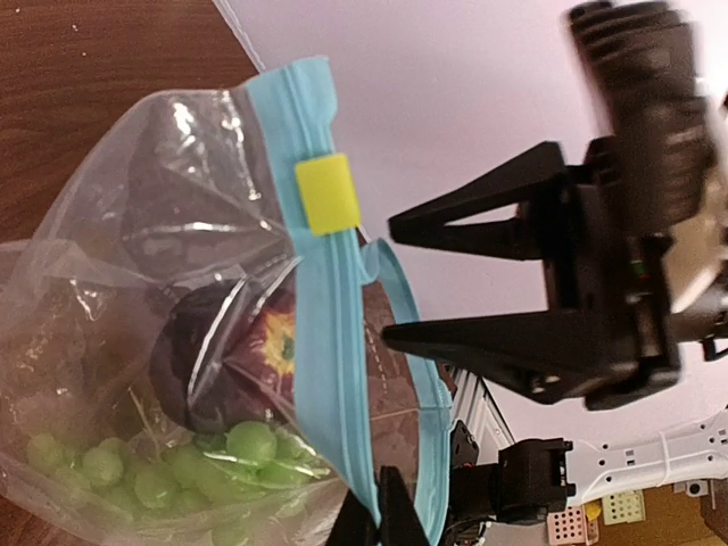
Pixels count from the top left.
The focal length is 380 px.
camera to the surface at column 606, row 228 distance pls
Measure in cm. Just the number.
11.5
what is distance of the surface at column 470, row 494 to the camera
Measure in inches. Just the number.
14.3
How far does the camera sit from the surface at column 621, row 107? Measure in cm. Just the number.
6.8
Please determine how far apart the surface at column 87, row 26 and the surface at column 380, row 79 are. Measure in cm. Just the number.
33.1
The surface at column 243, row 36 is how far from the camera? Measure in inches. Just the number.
17.2
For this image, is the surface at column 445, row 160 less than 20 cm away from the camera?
No.
